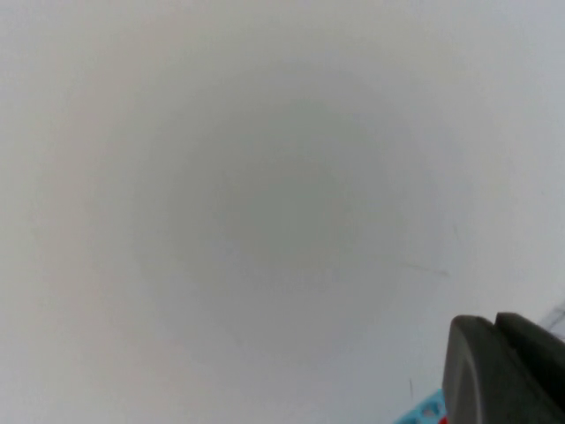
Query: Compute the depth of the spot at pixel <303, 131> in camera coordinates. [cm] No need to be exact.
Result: 57 centimeters.
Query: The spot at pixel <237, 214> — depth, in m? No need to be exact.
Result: 0.55 meters.
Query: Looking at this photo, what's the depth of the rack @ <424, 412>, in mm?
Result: 634 millimeters.
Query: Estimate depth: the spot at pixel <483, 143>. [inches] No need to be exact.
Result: 27 inches.
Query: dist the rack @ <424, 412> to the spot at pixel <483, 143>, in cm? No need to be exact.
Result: 34 centimeters.
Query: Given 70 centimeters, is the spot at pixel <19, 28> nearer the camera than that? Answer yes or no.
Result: Yes.
